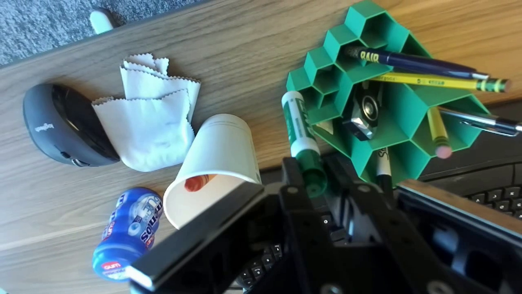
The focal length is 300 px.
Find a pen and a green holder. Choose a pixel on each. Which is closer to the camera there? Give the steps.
Pen: at (299, 122), depth ≈ 19.3 cm
Green holder: at (412, 118), depth ≈ 22.8 cm
Compare the depths: 19.3 < 22.8
Closer to the camera: pen
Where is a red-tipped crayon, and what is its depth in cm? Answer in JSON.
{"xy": [197, 182], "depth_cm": 23.3}
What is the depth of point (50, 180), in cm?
36.4
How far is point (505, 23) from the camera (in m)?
0.261
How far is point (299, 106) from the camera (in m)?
0.207
